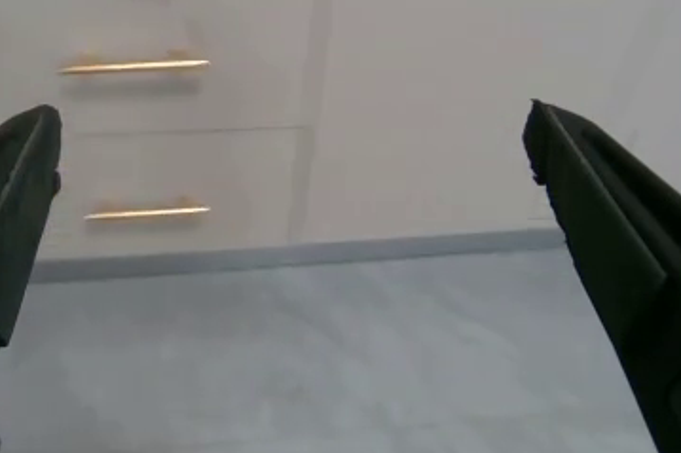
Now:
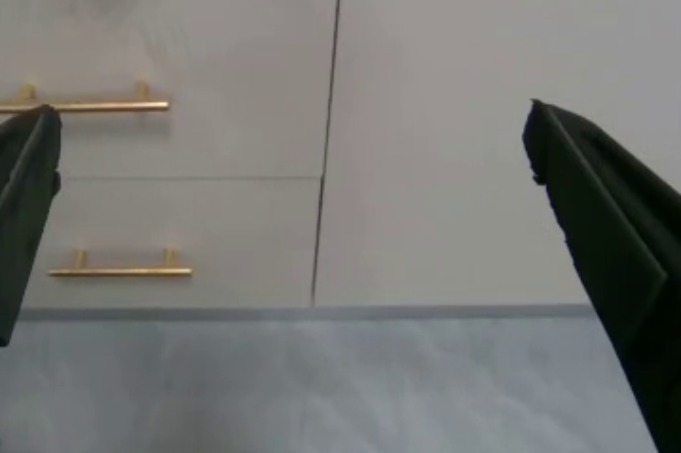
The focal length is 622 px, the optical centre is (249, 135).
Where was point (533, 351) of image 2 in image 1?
[463, 268]
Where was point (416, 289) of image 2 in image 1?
[372, 221]
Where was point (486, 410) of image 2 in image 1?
[432, 312]
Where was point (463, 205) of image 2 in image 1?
[406, 142]
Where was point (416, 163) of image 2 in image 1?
[372, 108]
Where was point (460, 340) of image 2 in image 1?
[406, 265]
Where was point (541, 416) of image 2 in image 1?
[473, 312]
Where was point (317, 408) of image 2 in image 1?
[303, 325]
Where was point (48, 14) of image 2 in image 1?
out of view
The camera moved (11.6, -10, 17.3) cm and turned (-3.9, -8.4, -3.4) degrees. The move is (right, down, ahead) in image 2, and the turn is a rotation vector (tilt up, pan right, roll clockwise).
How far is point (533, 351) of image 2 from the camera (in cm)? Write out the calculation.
In image 1: (463, 268)
Lens distortion: small
With the camera's turn undone = (463, 268) rotated by (3.9, 8.4, 3.4) degrees = (560, 247)
Shift in y = 247 − 351 = -104 px
Pixels from centre = 247 − 135 = 112 px
Depth = (focal length × move down − pixels from centre × move ahead) ÷ shift = (622 × (-10) − 112 × 17.3) ÷ (-104) = (-6220 − 1937.6) ÷ (-104) = -8157.6 ÷ (-104) = 78.4 cm
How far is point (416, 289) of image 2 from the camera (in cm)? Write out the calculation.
In image 1: (372, 221)
Lens distortion: small
With the camera's turn undone = (372, 221) rotated by (3.9, 8.4, 3.4) degrees = (465, 191)
Shift in y = 191 − 289 = -98 px
Pixels from centre = 191 − 135 = 56 px
Depth = (focal length × move down − pixels from centre × move ahead) ÷ shift = (622 × (-10) − 56 × 17.3) ÷ (-98) = (-6220 − 968.8) ÷ (-98) = -7188.8 ÷ (-98) = 73.4 cm
